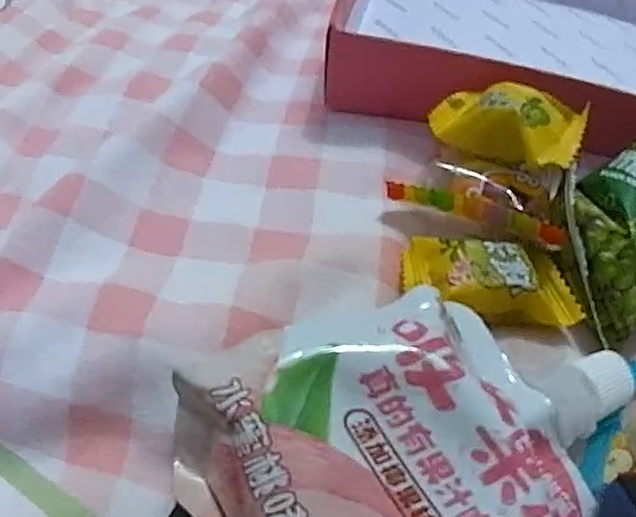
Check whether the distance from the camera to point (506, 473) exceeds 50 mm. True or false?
True.
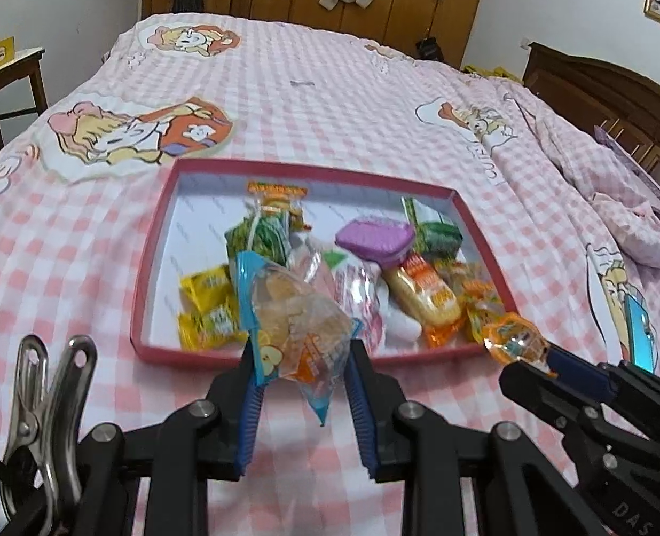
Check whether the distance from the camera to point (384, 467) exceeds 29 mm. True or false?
True.
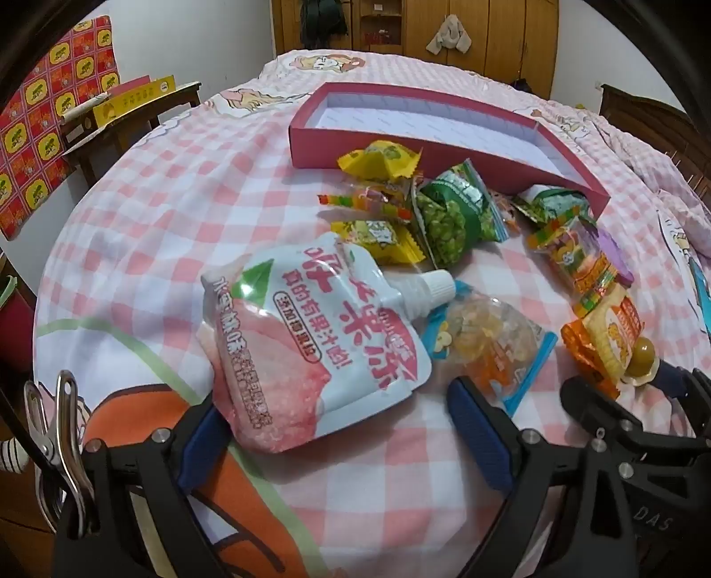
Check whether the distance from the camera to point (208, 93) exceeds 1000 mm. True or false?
True.
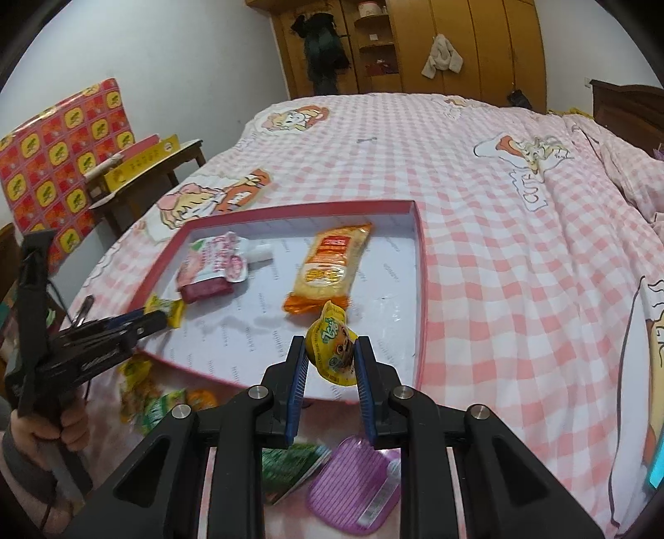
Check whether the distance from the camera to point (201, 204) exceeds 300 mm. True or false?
True.
